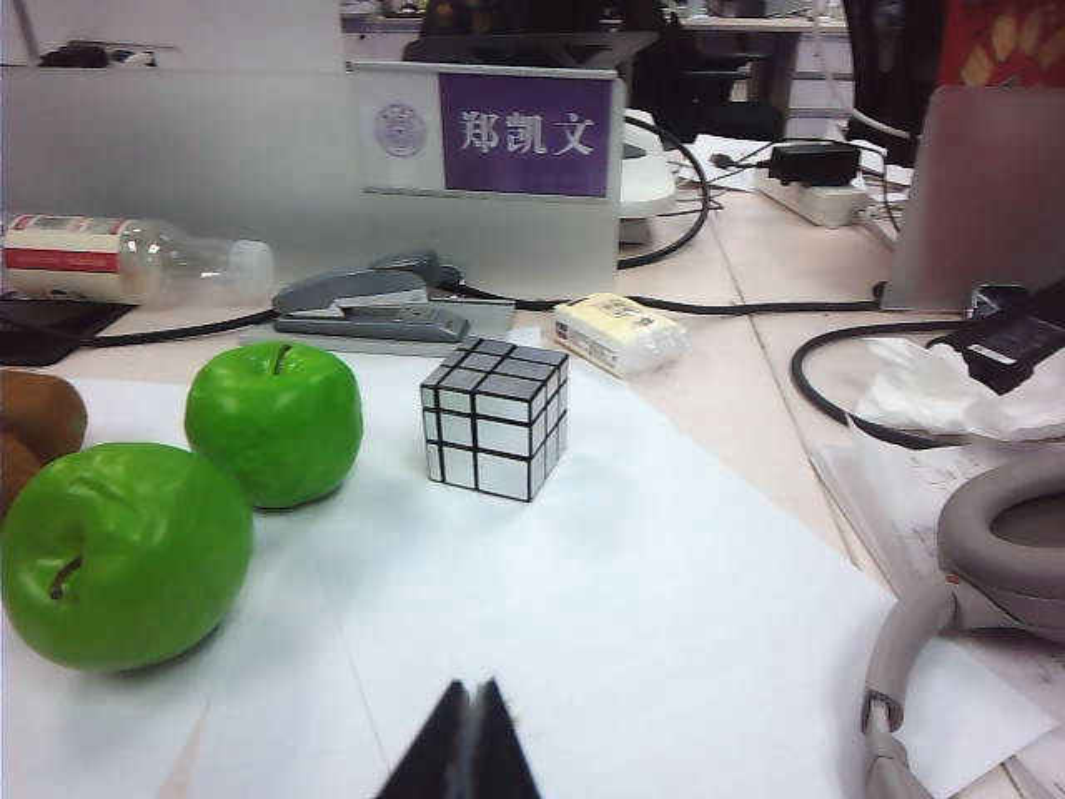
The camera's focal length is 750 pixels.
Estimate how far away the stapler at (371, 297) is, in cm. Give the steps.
Physical size ≈ 5.0 cm
Edges: (370, 337), (372, 264)
Size in the image = √((372 - 370)² + (337 - 264)²) = 73 px
Distance = focal length · physical size / size in the image = 750 · 5.0 / 73 = 51.4 cm
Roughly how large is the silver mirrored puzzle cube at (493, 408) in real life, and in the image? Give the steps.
Physical size ≈ 7.7 cm
Edges: (479, 490), (506, 343)
Size in the image = √((506 - 479)² + (490 - 343)²) = 149 px
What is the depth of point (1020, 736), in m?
0.26
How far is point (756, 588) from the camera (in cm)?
31.9
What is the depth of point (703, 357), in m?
0.51
